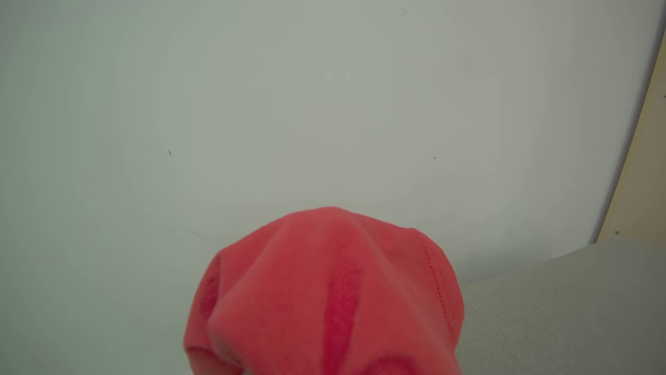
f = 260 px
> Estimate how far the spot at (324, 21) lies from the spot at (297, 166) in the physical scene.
They're about 207 millimeters apart.
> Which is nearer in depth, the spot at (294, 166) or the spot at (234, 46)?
The spot at (234, 46) is in front.
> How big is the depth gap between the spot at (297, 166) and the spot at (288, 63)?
Something like 61 millimeters.
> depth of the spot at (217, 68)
332 millimeters.
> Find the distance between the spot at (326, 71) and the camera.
369 millimeters, roughly.
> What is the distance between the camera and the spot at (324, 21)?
Approximately 342 millimeters.
